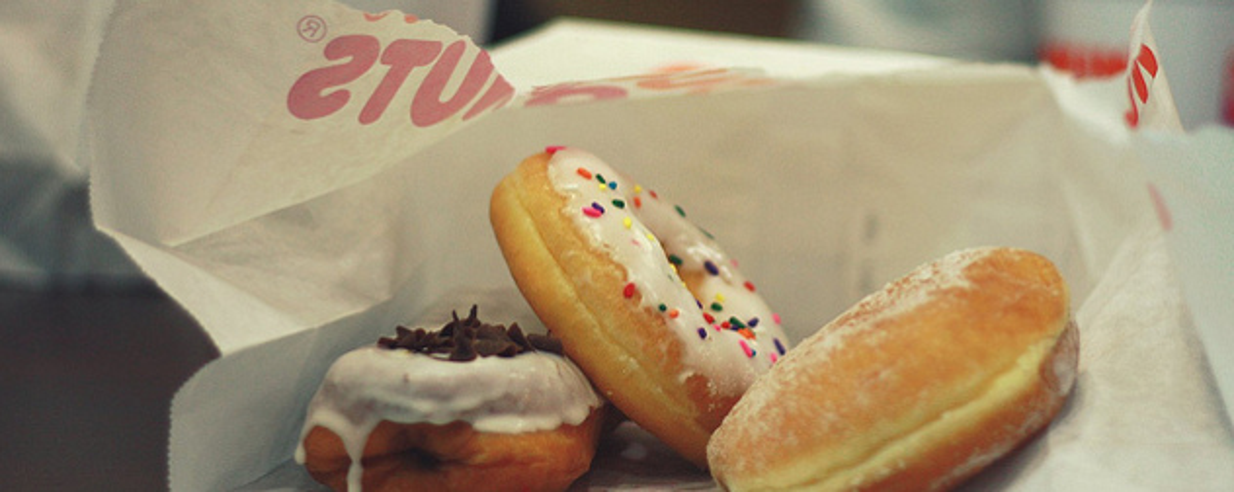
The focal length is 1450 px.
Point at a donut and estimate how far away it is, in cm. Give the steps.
Position in the image: (635, 293)
Opposite edges: (518, 168), (733, 403)
Span in pixels = √((733 - 518)² + (403 - 168)²) = 319 px
Real span ≈ 8.5 cm
Distance = focal length × real span / span in pixels = 1450 × 8.5 / 319 = 38.6 cm
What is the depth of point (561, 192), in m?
0.403
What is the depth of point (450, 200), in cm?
49.6
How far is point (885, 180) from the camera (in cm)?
54.5
